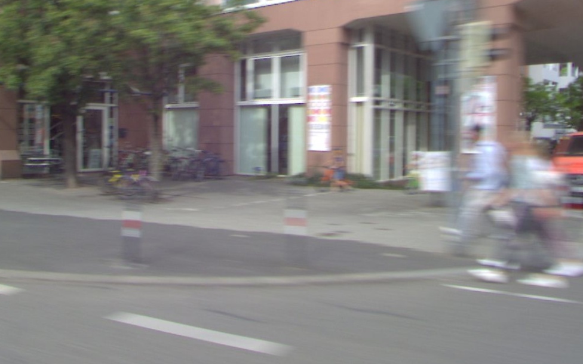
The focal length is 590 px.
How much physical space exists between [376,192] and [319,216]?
576cm

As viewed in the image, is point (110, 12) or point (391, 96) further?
point (391, 96)

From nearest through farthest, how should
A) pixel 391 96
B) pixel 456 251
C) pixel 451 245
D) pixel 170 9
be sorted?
pixel 456 251, pixel 451 245, pixel 170 9, pixel 391 96

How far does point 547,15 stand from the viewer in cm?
1712

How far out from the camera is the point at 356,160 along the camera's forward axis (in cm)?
1939

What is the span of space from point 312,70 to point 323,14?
5.66 ft

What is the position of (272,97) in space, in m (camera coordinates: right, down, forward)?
(-0.75, -3.03, 21.76)

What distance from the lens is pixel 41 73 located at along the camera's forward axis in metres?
14.3

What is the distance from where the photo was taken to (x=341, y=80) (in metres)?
18.6

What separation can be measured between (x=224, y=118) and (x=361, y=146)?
17.5ft

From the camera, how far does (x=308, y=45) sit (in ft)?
62.2

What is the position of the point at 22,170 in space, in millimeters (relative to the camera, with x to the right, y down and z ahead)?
(-9132, -347, 19070)

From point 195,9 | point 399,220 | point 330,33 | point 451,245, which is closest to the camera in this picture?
point 451,245

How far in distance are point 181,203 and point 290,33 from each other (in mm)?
8678

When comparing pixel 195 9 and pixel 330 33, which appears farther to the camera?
pixel 330 33

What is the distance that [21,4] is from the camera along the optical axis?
47.4 feet

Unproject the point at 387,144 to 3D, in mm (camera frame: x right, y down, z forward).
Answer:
(3110, -1196, 19719)

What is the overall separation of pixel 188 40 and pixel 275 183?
8297 millimetres

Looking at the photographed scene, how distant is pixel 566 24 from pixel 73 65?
14704 millimetres

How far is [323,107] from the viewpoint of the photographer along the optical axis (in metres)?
18.8

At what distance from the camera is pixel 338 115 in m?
18.5

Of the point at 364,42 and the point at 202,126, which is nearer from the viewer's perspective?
the point at 364,42

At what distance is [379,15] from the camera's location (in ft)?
57.4
